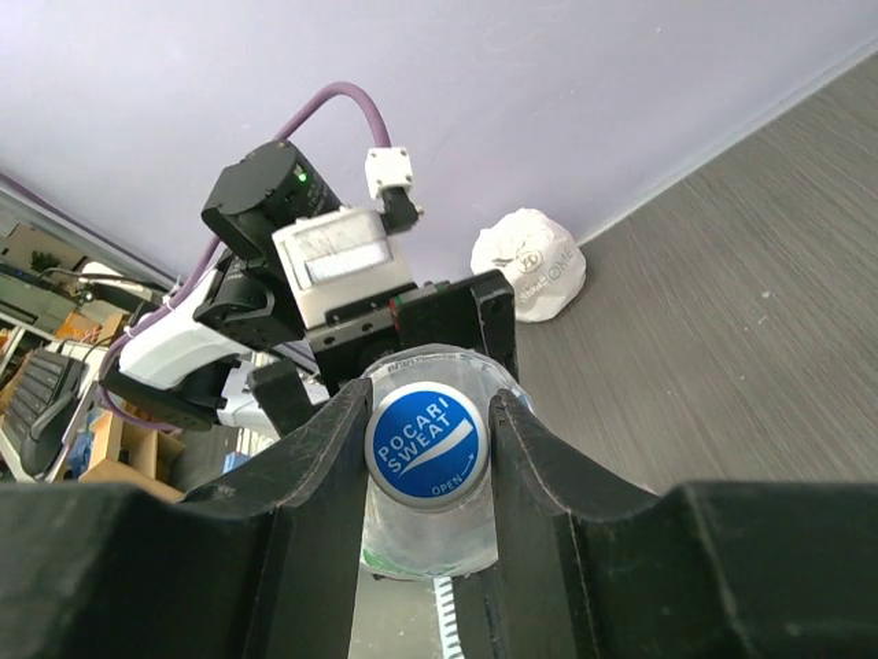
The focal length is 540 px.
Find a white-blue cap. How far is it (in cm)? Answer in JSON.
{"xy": [425, 431], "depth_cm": 12.9}
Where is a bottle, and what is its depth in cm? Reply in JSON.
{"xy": [449, 527], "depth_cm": 14.5}
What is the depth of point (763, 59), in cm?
67.5
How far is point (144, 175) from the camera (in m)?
0.69
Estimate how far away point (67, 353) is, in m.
0.81
